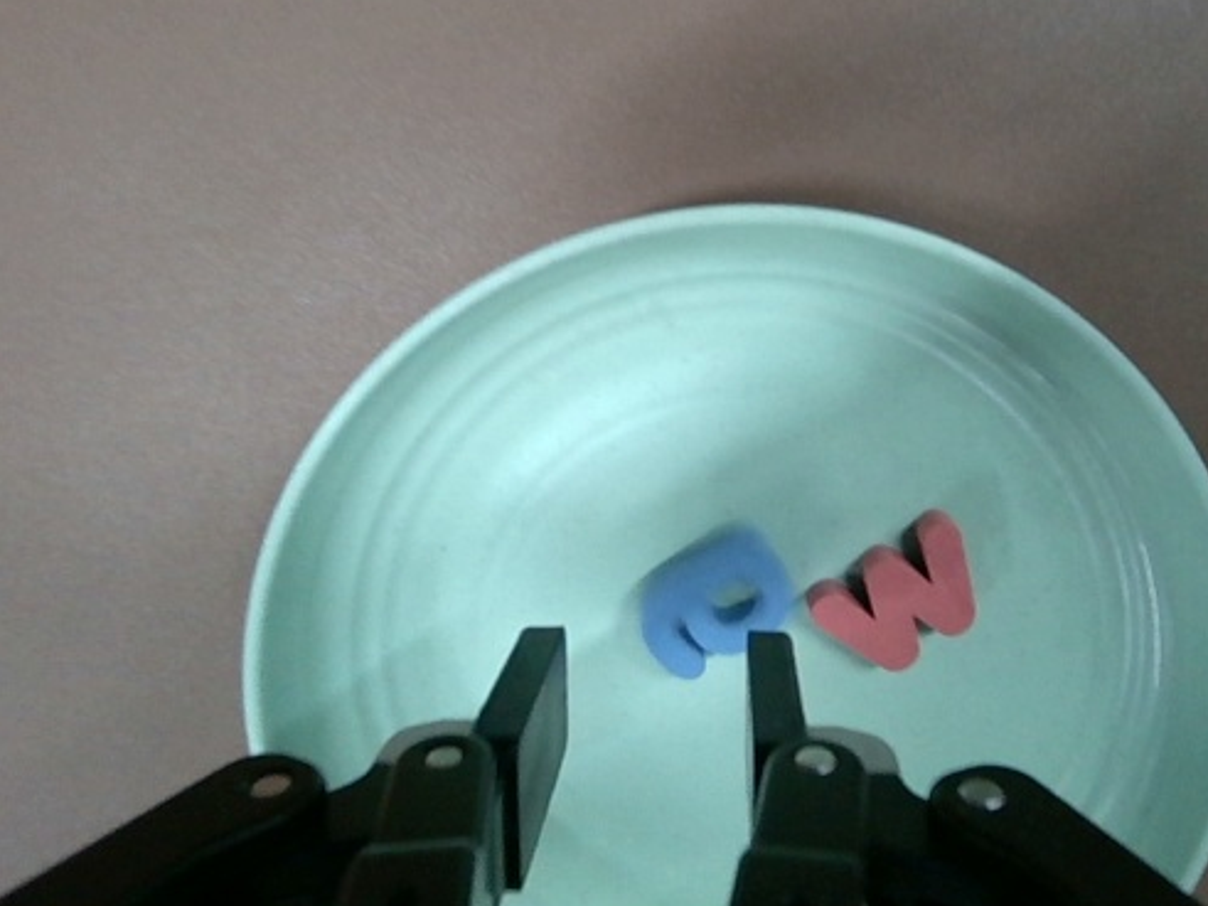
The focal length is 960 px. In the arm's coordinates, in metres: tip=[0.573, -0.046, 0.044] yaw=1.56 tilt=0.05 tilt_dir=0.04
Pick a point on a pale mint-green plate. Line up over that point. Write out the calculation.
Pale mint-green plate: at (808, 372)
Spot straight below the gripper: (664, 622)
Offset right in the image ≈ 0.031 m
Offset up in the image ≈ 0.051 m
Image right, in the arm's axes = (cos(yaw), sin(yaw)) = (cos(1.56), sin(1.56)) = (0.011, 1.000)
Image up, in the arm's axes = (-sin(yaw), cos(yaw)) = (-1.000, 0.011)
Move = offset right × image right + offset up × image up = 0.031 × (0.011, 1.000) + 0.051 × (-1.000, 0.011) = (-0.051, 0.032) m
Target = tip + move = (0.573, -0.046) + (-0.051, 0.032) = (0.522, -0.014) m
Length of the move = √((-0.051)² + 0.032²) = 0.060 m
Lined up to begin with (within 0.02 m)? 0.060 ≥ 0.02, so no
